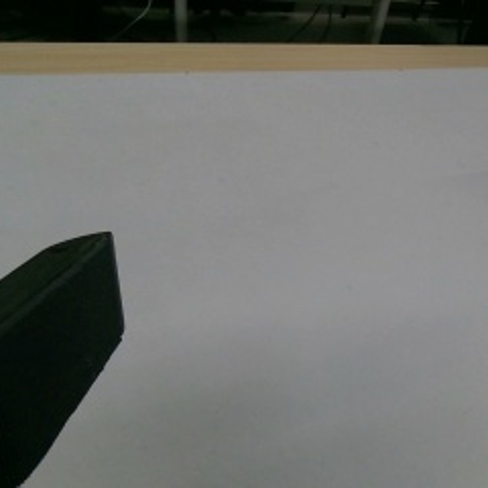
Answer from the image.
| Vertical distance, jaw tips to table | 102 mm. |
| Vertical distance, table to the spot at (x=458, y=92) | 0 mm. |
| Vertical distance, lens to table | 183 mm. |
